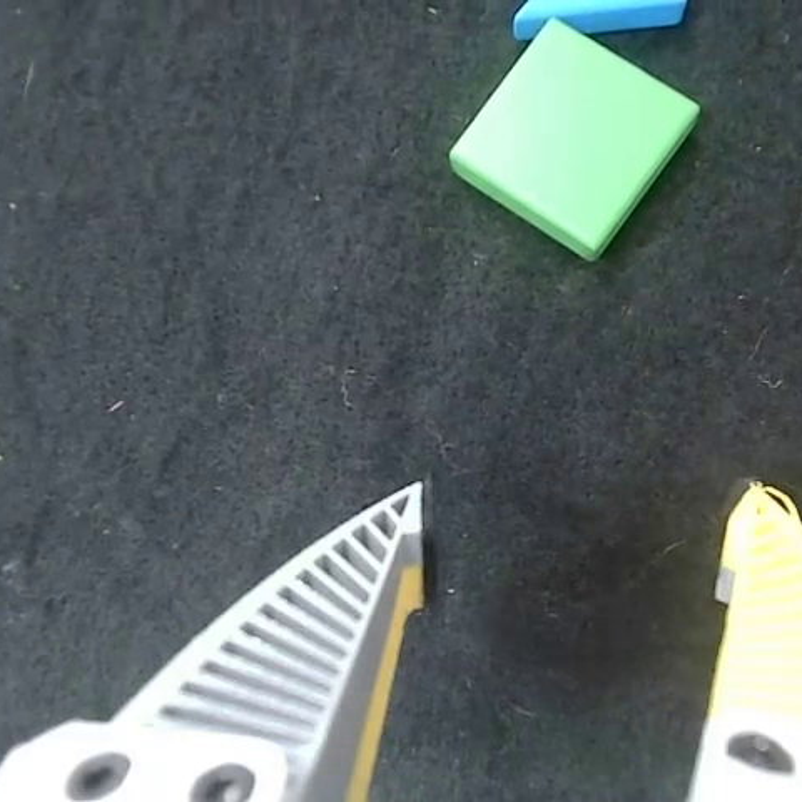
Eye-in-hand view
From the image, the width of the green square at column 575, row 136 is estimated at 3.6cm.
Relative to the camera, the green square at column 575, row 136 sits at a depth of 14.8cm.
